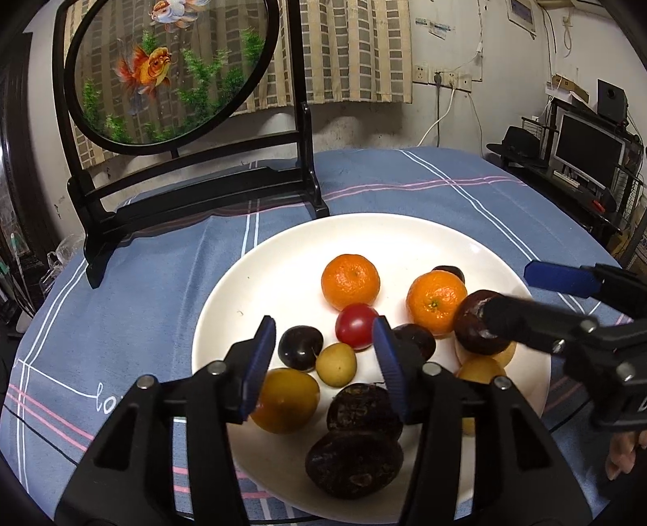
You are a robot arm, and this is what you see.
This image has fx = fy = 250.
estimated depth of the round goldfish screen at (x=169, y=68) = 184 millimeters
range to the red cherry tomato at (x=356, y=325) = 154 millimeters
further back: the white plate at (x=226, y=308) or the small yellow fruit at (x=335, y=364) = The white plate
the blue cloth at (x=404, y=186) range from camera = 349 millimeters
camera-to-spot at (x=504, y=214) distance = 278 millimeters
distance camera to the spot at (x=431, y=395) = 65 millimeters
sensor-to-spot at (x=199, y=291) distance = 219 millimeters
